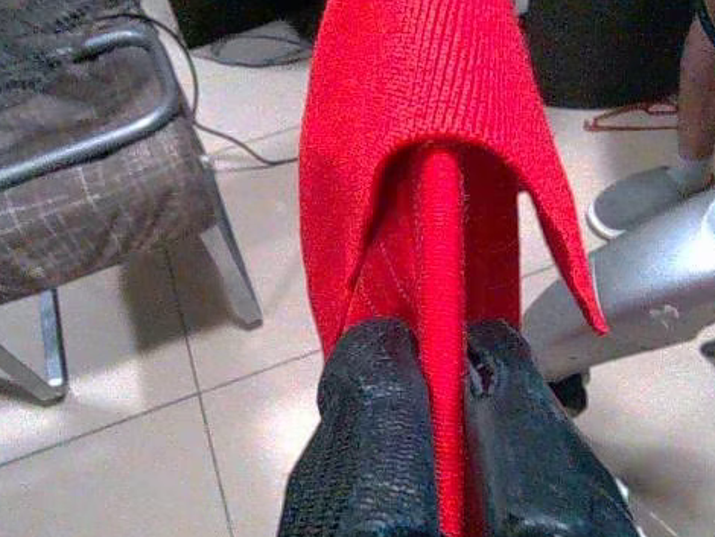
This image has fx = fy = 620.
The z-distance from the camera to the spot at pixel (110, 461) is 98.0 centimeters.
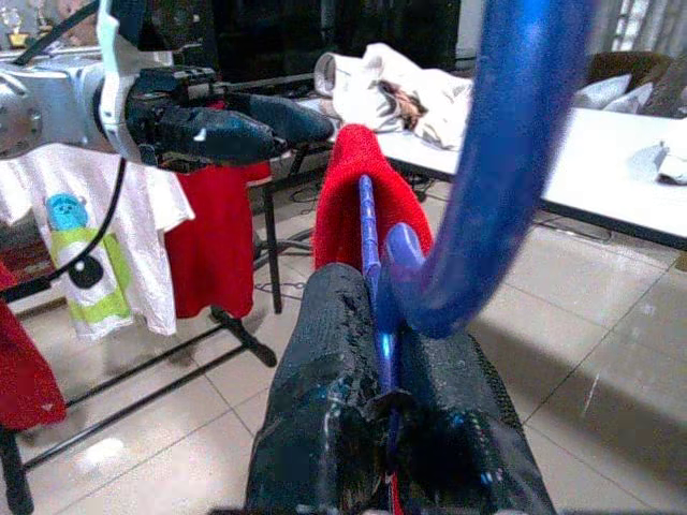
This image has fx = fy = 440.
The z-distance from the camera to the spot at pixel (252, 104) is 26.3 centimeters.
